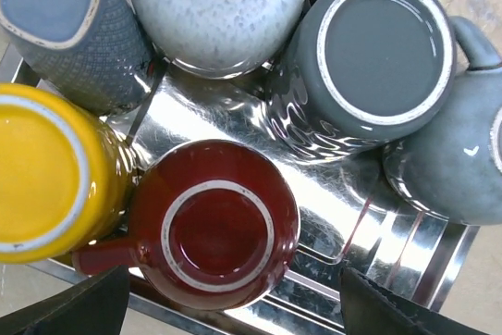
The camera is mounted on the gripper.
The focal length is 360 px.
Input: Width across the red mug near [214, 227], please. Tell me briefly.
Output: Just about 92 millimetres.
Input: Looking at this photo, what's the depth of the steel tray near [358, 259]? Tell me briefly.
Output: About 275 millimetres.
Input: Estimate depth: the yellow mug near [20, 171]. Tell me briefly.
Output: It's about 159 millimetres away.
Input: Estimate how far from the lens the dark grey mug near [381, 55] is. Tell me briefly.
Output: About 174 millimetres.
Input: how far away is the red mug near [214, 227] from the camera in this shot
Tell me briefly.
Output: Its depth is about 176 millimetres.
